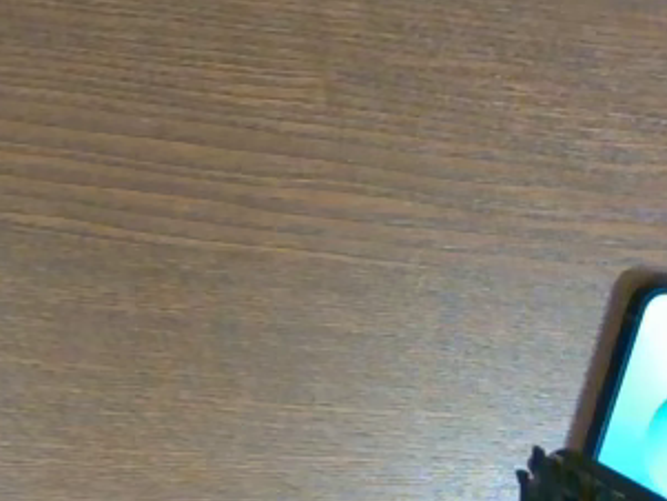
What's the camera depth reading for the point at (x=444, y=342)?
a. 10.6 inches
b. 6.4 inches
a. 10.6 inches

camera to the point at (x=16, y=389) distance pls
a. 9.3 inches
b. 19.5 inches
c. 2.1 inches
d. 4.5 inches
a. 9.3 inches

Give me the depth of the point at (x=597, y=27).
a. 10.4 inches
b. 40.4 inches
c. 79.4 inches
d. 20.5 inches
a. 10.4 inches

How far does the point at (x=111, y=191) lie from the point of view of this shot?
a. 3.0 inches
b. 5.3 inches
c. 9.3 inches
c. 9.3 inches

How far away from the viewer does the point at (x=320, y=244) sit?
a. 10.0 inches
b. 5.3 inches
a. 10.0 inches

